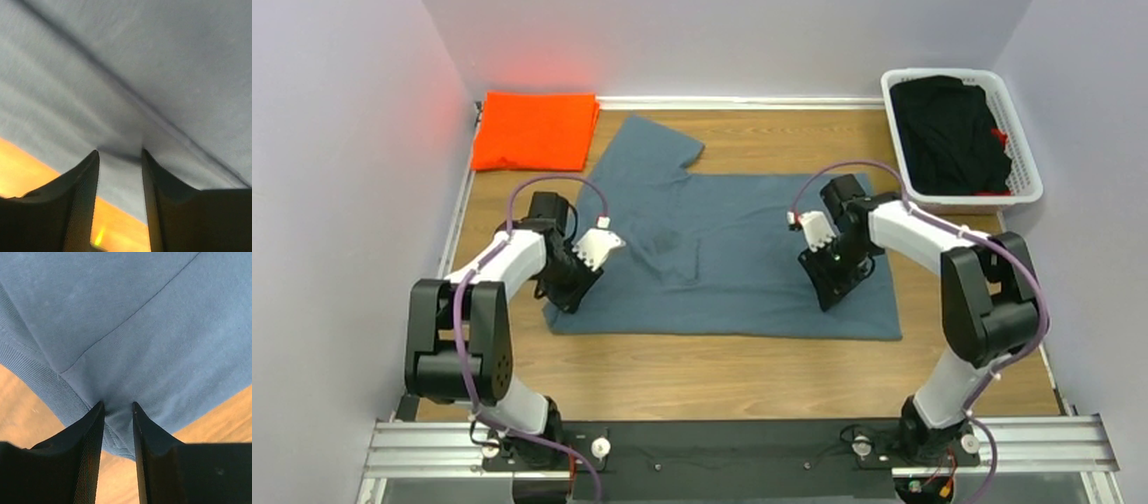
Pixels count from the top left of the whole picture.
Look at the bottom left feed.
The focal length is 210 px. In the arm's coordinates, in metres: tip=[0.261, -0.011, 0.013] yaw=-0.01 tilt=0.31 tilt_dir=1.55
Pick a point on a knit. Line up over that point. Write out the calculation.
Knit: pixel (167, 331)
Going straight down, the gripper lands at: (117, 403)
Error right in the picture ≈ 0.030 m
Error up in the picture ≈ 0.053 m
Picture right, in the arm's axes = (cos(yaw), sin(yaw)) = (cos(-0.01), sin(-0.01)) = (1.000, -0.010)
Picture up, in the arm's axes = (-sin(yaw), cos(yaw)) = (0.010, 1.000)
Move = error right * picture right + error up * picture up = 0.030 * (1.000, -0.010) + 0.053 * (0.010, 1.000) = (0.031, 0.053) m
Goal = tip + move = (0.261, -0.011) + (0.031, 0.053) = (0.292, 0.042) m
Length of the move = sqrt(0.031^2 + 0.053^2) = 0.061 m
Lined up to begin with (within 0.02 m)? 0.061 >= 0.02, so no
